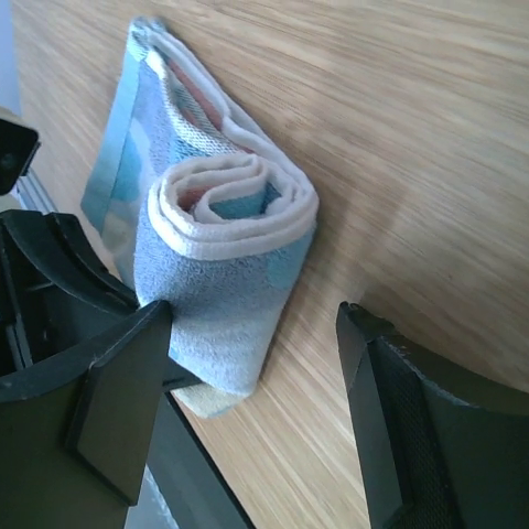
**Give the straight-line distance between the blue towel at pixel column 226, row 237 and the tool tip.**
3.3 cm

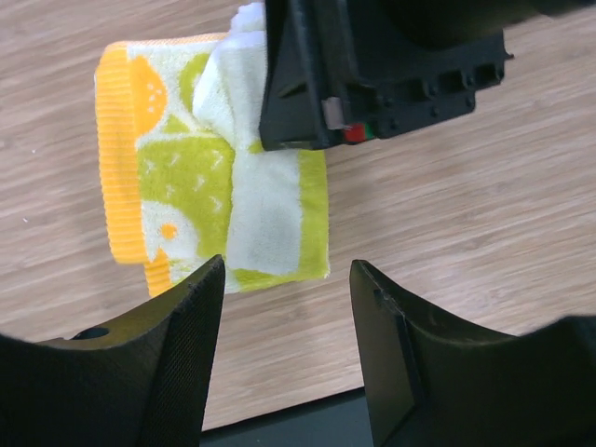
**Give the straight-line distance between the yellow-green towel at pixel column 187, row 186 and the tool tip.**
8.6 cm

